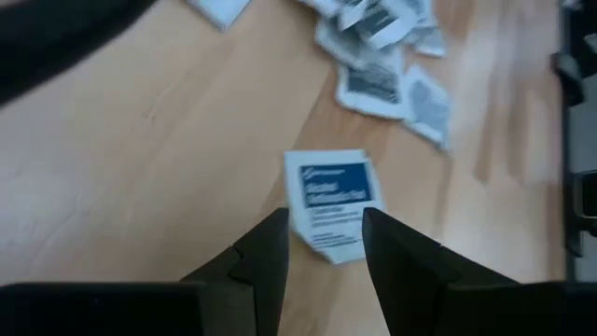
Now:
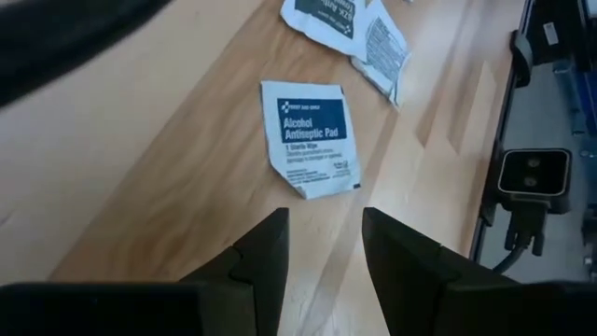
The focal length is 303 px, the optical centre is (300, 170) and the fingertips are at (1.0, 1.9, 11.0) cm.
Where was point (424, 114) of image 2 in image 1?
[479, 154]
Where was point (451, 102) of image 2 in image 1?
[504, 137]
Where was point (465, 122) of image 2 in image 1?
[523, 154]
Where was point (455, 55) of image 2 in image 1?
[497, 91]
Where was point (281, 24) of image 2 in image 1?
[338, 107]
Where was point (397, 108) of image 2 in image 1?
[451, 154]
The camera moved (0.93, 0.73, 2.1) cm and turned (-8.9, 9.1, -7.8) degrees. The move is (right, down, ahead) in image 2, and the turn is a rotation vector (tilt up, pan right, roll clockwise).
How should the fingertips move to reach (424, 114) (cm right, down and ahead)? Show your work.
Same point in image 1: (479, 154)
Lens distortion: small
With the camera's turn undone = (479, 154) rotated by (8.9, -9.1, 7.8) degrees = (425, 129)
Parallax in y = 129 - 114 = 15 px
Pixels from centre = 129 - 170 = -41 px
Depth = (focal length * move down - pixels from centre * move ahead) / parallax = (303 * 0.73 - (-41) * 2.1) / 15 = (221.19 - (-86.1)) / 15 = 307.29 / 15 = 20.5 cm
Right of the camera = (x - centre x) * depth / focal length = (424 - 300) * 20.5 / 303 = 8.4 cm
Down from the camera = (y - centre y) * depth / focal length = (114 - 170) * 20.5 / 303 = -3.8 cm
From the fingertips = (right, down, depth) - fingertips = (8.4, -3.8, 20.5) - (1.0, 1.9, 11.0) = (7.4, -5.7, 9.5) cm
If I closed now, would that point be between the fingertips? no
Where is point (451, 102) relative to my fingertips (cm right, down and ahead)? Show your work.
Same point in image 1: (504, 137)
Lens distortion: small
With the camera's turn undone = (504, 137) rotated by (8.9, -9.1, 7.8) degrees = (449, 117)
Parallax in y = 117 - 102 = 15 px
Pixels from centre = 117 - 170 = -53 px
Depth = (focal length * move down - pixels from centre * move ahead) / parallax = (303 * 0.73 - (-53) * 2.1) / 15 = (221.19 - (-111.3)) / 15 = 332.49 / 15 = 22.2 cm
Right of the camera ≈ 11.2 cm
Down from the camera ≈ -5.1 cm
From the fingertips = (right, down, depth) - fingertips = (11.2, -5.1, 22.2) - (1.0, 1.9, 11.0) = (10.2, -7.0, 11.2) cm
If I closed now, would that point be between the fingertips? no
